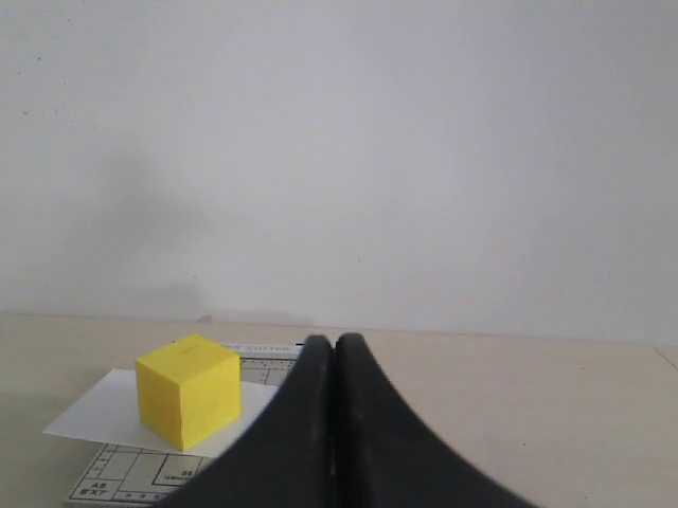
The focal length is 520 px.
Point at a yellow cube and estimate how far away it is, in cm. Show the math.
Pixel: (189, 378)
Edges: (186, 337), (192, 446)
Size in the image = √((192 − 186)² + (446 − 337)²) = 109 px
Real size ≈ 9.2 cm
Distance from the camera = focal length × real size ÷ size in the image = 520 × 9.2 ÷ 109 = 43.9 cm
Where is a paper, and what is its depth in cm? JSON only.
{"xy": [104, 417], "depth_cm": 46.1}
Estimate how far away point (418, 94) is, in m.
0.626
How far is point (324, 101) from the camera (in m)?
0.635
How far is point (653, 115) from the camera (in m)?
0.614
